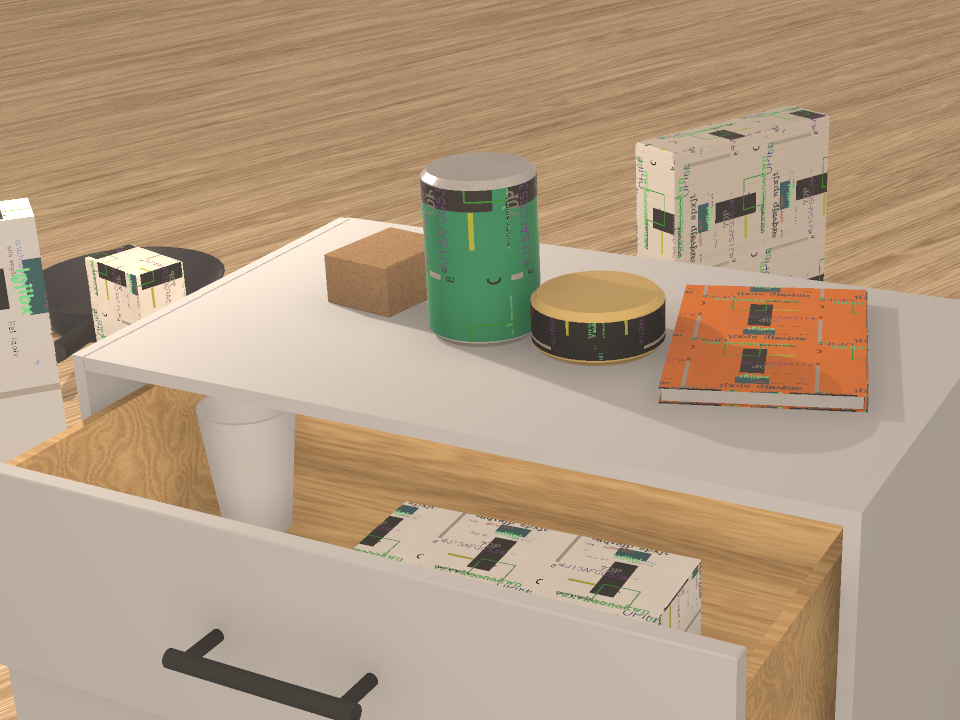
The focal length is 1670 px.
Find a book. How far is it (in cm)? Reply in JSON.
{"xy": [769, 349], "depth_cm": 101.4}
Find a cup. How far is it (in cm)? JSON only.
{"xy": [250, 460], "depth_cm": 111.5}
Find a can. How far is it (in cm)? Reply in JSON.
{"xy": [598, 318], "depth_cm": 101.4}
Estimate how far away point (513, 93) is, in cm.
299.3
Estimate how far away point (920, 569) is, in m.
0.973
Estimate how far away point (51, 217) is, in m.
2.418
